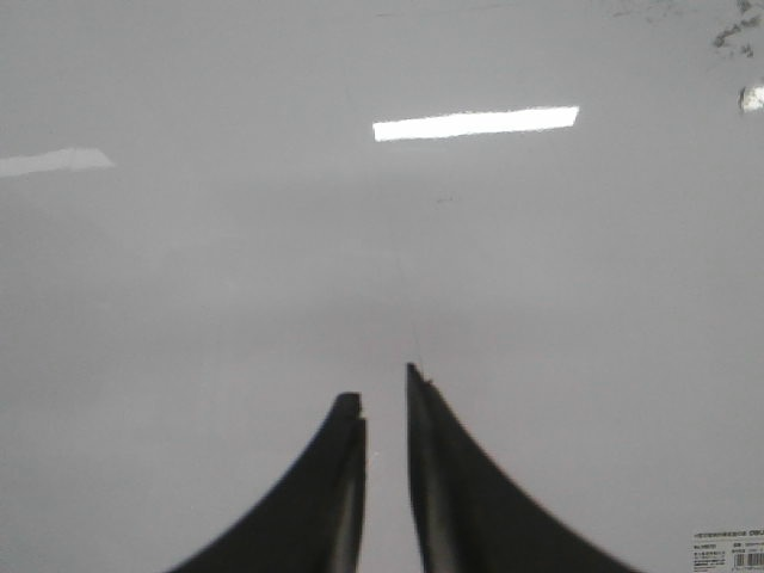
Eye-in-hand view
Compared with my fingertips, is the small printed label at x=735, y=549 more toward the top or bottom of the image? bottom
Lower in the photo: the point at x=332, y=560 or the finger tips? the point at x=332, y=560
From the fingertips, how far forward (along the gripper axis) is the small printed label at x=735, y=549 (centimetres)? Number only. 17
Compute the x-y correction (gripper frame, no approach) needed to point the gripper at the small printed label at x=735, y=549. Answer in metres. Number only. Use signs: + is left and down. -0.21, 0.21
